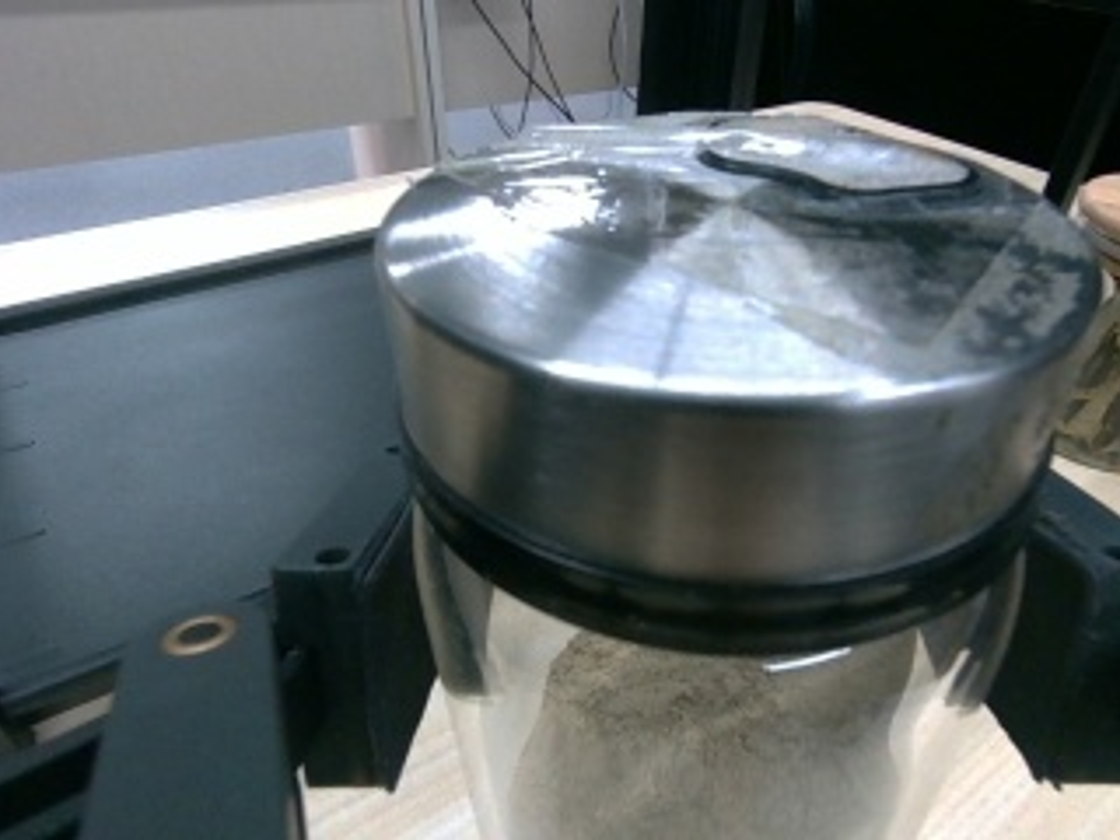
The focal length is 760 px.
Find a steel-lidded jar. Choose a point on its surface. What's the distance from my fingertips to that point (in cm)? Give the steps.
Where the fingertips would meet: pixel (693, 472), depth ≈ 11.4 cm
Steel-lidded jar: pixel (740, 316), depth ≈ 4.8 cm
Ahead = object depth - fingertip depth = 4.8 - 11.4 = -6.6 cm
Right of the fingertips ≈ -0.3 cm
Down from the fingertips ≈ -1.4 cm
Distance = √(ahead² + right² + down²) = √((-6.6)² + (-0.3)² + (-1.4)²) = 6.8 cm
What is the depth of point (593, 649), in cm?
5.4
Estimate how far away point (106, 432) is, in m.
0.256
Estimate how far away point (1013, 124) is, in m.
0.994
